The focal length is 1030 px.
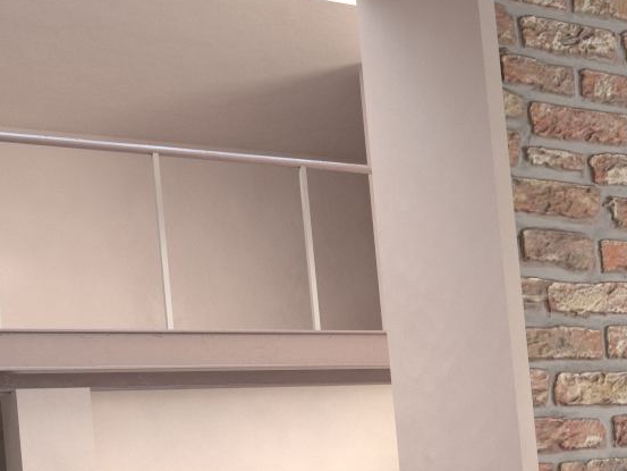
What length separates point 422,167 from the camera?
199cm

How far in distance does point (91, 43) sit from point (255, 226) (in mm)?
2287

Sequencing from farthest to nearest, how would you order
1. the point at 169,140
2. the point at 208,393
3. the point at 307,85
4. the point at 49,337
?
the point at 169,140, the point at 307,85, the point at 208,393, the point at 49,337

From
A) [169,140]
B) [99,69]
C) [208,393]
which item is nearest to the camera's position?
[208,393]

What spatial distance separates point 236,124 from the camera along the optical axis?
27.4 feet

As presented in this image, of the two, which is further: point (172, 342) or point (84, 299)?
point (84, 299)

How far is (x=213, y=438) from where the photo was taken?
6085 mm

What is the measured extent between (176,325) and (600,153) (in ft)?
21.2

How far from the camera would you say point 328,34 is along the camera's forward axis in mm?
7081

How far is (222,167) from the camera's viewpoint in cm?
872

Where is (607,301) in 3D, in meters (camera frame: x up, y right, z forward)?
(-0.11, 0.52, 1.84)

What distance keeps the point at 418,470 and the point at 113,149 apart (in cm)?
392

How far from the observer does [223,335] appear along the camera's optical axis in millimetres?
5537

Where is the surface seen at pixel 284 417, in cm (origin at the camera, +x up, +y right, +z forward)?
(-111, -19, 634)

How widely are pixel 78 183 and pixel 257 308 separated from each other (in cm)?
167

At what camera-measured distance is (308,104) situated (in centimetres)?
812

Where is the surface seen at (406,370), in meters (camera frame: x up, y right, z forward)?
(-0.26, 0.18, 2.00)

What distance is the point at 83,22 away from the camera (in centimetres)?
664

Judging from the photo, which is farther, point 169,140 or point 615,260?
point 169,140

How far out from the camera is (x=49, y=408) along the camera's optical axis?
5.52 meters

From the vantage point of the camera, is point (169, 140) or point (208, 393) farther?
point (169, 140)

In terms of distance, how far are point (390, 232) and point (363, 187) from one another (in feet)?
23.7

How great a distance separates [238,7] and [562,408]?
523cm
